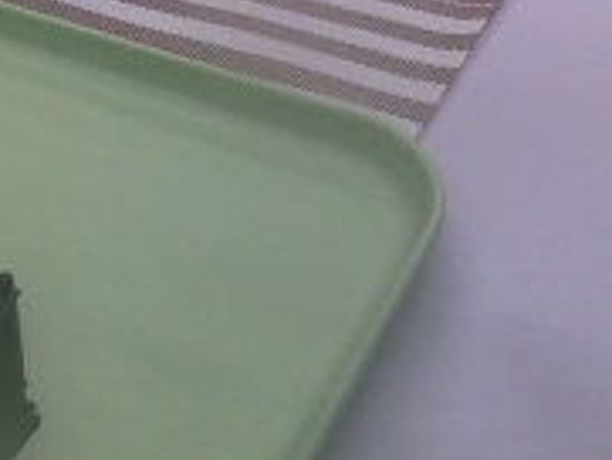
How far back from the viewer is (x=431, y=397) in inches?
6.10

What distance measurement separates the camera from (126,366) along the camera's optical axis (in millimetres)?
154

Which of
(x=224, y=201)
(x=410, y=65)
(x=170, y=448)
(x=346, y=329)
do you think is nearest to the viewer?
(x=170, y=448)

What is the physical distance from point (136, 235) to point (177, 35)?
9.6cm

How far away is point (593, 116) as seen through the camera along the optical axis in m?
0.226

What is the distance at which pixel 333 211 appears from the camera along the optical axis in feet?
0.617

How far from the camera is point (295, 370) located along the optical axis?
0.155m

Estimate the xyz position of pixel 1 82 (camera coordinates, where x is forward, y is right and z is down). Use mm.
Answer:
(223, -93, -45)

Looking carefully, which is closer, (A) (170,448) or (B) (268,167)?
(A) (170,448)

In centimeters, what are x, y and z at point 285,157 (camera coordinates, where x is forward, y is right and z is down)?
(20.2, -0.6, -2.0)

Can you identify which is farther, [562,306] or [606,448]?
[562,306]

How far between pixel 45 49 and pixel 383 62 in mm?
108

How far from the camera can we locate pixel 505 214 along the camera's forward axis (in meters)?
0.195

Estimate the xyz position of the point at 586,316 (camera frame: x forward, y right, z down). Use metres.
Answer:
(0.172, 0.065, 0.020)

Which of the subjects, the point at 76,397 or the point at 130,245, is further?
the point at 130,245

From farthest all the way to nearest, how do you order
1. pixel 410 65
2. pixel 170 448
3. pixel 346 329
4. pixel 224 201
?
1. pixel 410 65
2. pixel 224 201
3. pixel 346 329
4. pixel 170 448

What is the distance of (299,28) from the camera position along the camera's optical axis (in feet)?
0.833

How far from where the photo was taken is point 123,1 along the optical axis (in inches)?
10.44

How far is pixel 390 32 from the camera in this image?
0.834 feet

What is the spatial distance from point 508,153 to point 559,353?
68 millimetres

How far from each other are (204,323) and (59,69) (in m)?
0.111

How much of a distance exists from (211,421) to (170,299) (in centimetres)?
3.3

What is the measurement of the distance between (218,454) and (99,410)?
0.026m
